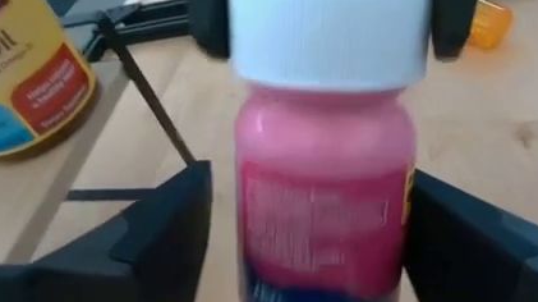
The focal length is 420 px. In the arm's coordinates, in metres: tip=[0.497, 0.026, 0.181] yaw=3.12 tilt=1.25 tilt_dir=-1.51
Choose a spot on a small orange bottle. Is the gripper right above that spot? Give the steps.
Small orange bottle: at (492, 22)
Spot straight below the gripper: (299, 181)
Offset right in the picture ≈ 0.170 m
Offset up in the picture ≈ 0.268 m
Picture right, in the arm's axes = (cos(yaw), sin(yaw)) = (cos(3.12), sin(3.12)) = (-1.000, 0.022)
Picture up, in the arm's axes = (-sin(yaw), cos(yaw)) = (-0.022, -1.000)
Move = offset right × picture right + offset up × picture up = 0.170 × (-1.000, 0.022) + 0.268 × (-0.022, -1.000) = (-0.176, -0.264) m
New position = tip + move = (0.497, 0.026) + (-0.176, -0.264) = (0.321, -0.238) m
Length of the move = √((-0.176)² + (-0.264)²) = 0.317 m
Lined up (within 0.02 m)? 0.317 ≥ 0.02, so no
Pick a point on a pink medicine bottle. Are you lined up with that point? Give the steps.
Pink medicine bottle: at (330, 27)
Spot straight below the gripper: (299, 181)
Offset right in the picture ≈ 0.014 m
Offset up in the picture ≈ -0.012 m (measured in the arm's xy plane; from this camera angle, the point appears above the landing spot)
Picture right, in the arm's axes = (cos(yaw), sin(yaw)) = (cos(3.12), sin(3.12)) = (-1.000, 0.022)
Picture up, in the arm's axes = (-sin(yaw), cos(yaw)) = (-0.022, -1.000)
Move = offset right × picture right + offset up × picture up = 0.014 × (-1.000, 0.022) + (-0.012) × (-0.022, -1.000) = (-0.014, 0.012) m
New position = tip + move = (0.497, 0.026) + (-0.014, 0.012) = (0.483, 0.038) m
Length of the move = √((-0.014)² + 0.012²) = 0.018 m
Lined up (within 0.02 m)? 0.018 < 0.02, so yes
